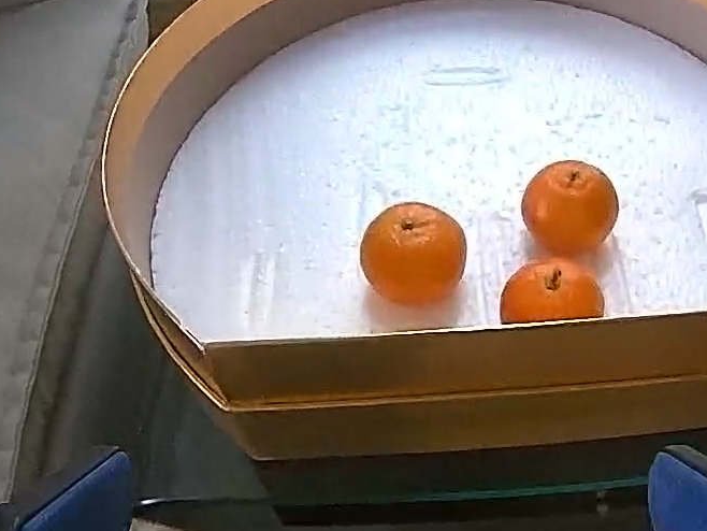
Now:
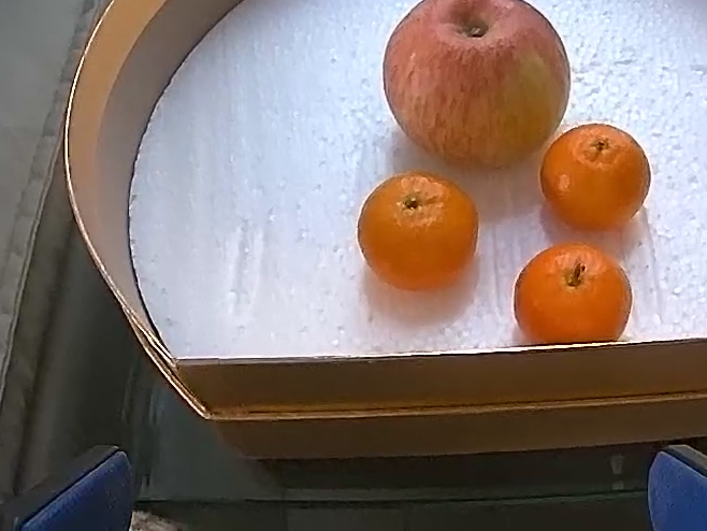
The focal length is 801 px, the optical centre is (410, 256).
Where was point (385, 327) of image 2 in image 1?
hidden
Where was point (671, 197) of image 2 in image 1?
[638, 225]
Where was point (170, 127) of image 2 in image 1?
[188, 175]
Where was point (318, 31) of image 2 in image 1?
[321, 95]
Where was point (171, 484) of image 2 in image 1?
[185, 488]
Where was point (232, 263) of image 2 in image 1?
[246, 288]
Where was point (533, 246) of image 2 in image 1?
[516, 266]
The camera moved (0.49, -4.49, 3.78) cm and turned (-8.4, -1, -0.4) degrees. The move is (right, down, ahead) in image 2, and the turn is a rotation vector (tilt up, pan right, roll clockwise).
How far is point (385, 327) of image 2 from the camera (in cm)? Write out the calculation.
Same point in image 1: hidden, so can't triangulate
Estimated depth ≈ 32.6 cm
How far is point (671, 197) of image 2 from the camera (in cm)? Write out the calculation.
Same point in image 1: (638, 225)
Lens distortion: too large to triangulate
Estimated depth ≈ 34.7 cm
